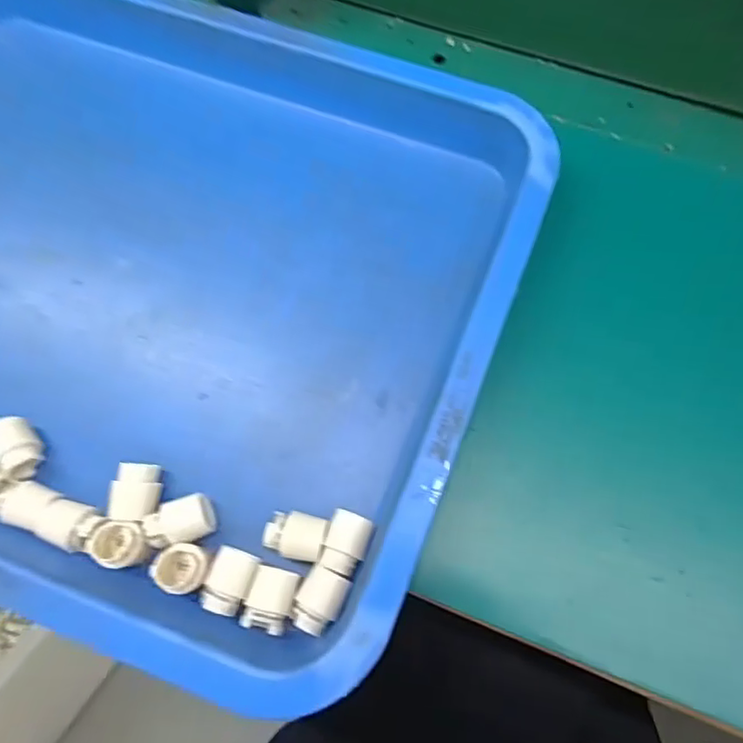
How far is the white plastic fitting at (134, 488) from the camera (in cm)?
27.7
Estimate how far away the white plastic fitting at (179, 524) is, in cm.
27.2
